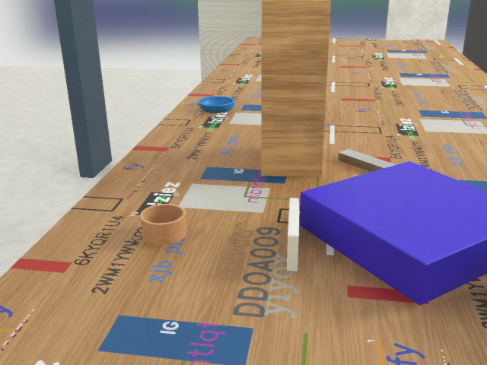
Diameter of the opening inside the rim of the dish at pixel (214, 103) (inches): 2.0
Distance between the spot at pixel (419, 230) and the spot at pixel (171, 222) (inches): 7.6
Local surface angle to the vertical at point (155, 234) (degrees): 1
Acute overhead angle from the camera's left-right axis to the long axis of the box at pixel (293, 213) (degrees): 84
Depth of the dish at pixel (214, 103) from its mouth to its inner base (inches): 0.4
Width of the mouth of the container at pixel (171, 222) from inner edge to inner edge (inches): 1.3
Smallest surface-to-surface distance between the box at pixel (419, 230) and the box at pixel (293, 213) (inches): 0.2
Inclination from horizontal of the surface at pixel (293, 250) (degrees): 90
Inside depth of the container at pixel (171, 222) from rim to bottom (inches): 0.6
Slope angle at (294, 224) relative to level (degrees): 2
